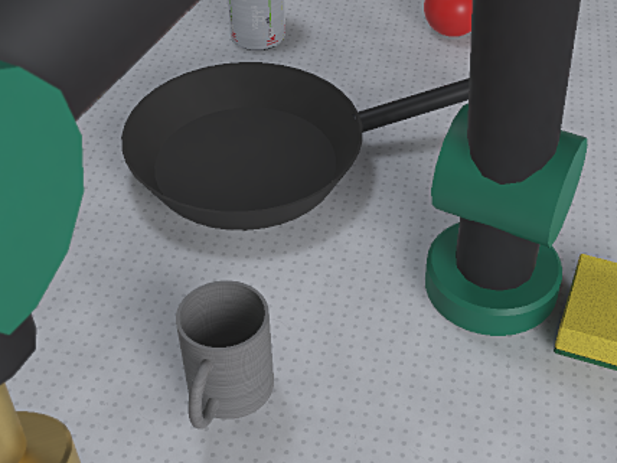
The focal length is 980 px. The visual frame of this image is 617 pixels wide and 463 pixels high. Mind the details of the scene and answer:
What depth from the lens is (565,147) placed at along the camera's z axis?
0.74 metres

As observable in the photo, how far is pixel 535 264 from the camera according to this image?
85.2 cm

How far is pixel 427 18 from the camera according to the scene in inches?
45.75

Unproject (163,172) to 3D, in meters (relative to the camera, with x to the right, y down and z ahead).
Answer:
(-0.147, -0.060, 1.003)

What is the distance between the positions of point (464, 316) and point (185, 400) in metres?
0.25

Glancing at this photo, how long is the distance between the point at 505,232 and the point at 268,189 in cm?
28.1

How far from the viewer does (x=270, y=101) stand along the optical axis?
1074mm

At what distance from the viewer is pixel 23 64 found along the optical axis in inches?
11.44

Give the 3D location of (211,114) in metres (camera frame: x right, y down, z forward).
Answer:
(-0.105, -0.127, 1.070)

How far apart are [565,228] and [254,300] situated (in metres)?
0.34

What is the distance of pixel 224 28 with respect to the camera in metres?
1.20

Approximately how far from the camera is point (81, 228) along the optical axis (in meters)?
0.95

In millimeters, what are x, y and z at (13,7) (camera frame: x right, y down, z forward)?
(-85, -64, 288)

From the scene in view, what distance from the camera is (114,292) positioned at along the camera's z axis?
89.3 centimetres

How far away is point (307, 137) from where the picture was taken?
1.04m
